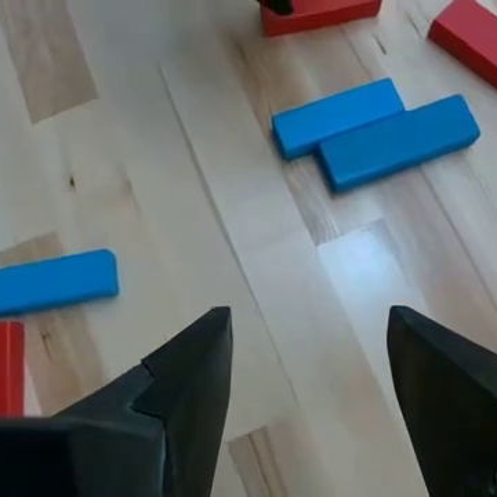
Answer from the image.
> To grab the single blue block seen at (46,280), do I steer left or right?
Left.
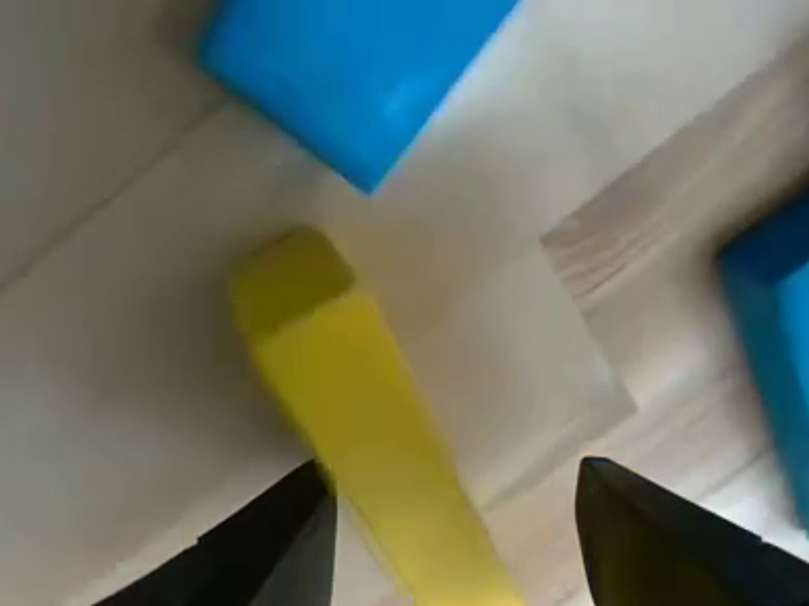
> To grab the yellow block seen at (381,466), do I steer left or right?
Left.
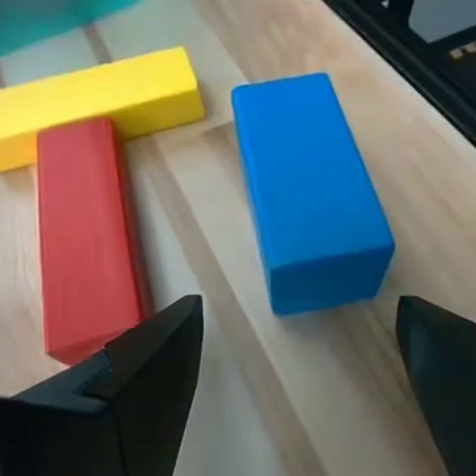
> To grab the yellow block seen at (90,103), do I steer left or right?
Left.
